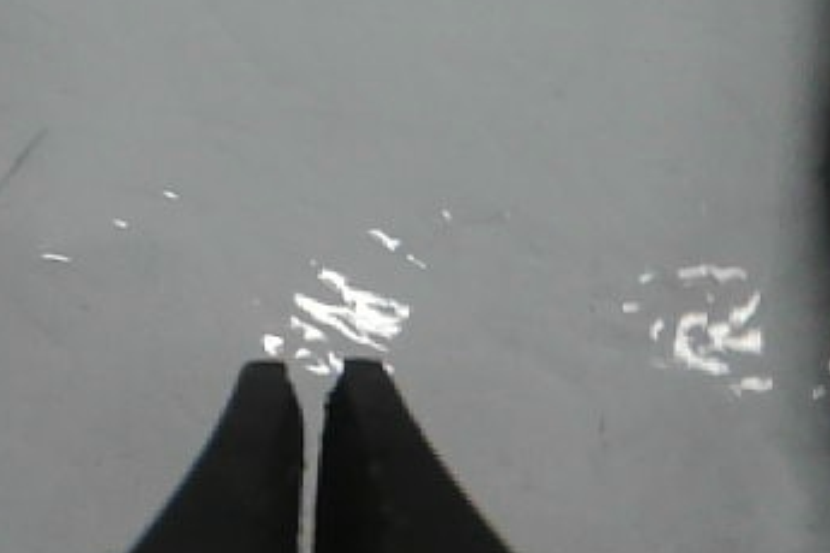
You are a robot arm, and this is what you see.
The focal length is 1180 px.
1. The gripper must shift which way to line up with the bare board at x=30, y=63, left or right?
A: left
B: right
A
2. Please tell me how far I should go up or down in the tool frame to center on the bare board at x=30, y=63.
0.7 cm up.
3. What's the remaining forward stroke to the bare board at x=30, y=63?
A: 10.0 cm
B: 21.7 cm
A
